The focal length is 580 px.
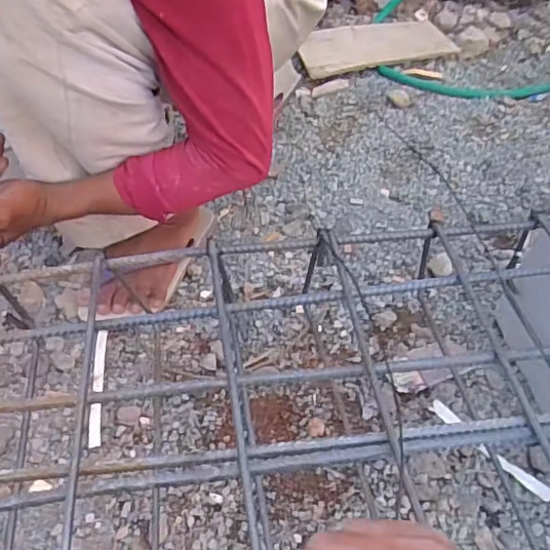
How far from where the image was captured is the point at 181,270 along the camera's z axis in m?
0.814

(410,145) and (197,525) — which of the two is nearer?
(197,525)

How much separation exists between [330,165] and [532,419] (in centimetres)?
61.9

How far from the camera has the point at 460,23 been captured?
130.7 cm

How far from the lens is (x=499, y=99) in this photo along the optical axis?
113.9cm

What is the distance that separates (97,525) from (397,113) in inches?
34.59

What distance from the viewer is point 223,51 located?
0.535 meters

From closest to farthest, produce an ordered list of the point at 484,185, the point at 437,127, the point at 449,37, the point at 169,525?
the point at 169,525 < the point at 484,185 < the point at 437,127 < the point at 449,37

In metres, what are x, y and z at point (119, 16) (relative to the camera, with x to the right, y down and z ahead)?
(-0.139, -0.231, 0.516)

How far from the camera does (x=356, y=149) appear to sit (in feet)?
3.361

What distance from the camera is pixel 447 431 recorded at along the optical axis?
1.500 feet

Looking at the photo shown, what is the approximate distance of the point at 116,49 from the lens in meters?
0.534

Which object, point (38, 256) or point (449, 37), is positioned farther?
point (449, 37)

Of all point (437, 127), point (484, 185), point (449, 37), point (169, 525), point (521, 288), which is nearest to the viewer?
point (169, 525)

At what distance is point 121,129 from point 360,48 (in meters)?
0.790

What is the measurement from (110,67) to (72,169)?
0.156 m

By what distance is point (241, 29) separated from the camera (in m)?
0.534

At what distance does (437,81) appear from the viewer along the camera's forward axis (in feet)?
3.852

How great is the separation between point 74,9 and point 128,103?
0.112 m

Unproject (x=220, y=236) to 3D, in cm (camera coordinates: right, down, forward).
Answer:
(-8.3, -5.8, 87.4)

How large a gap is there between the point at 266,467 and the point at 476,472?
0.324 metres

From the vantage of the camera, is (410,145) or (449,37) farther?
(449,37)

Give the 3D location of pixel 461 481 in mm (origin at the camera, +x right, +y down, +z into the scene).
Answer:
(206, 228, 635)
